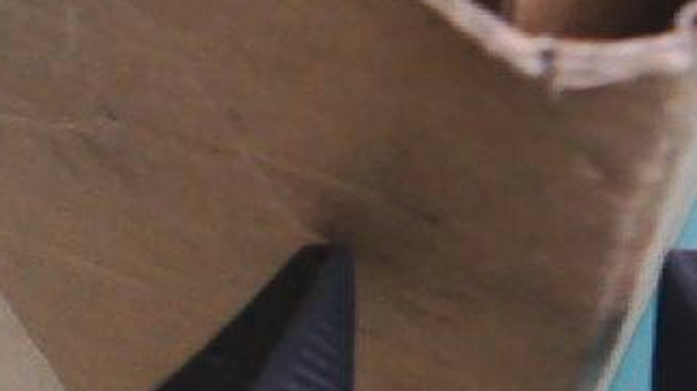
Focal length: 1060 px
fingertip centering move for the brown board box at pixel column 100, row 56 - left: 4.4 cm, up: 3.1 cm
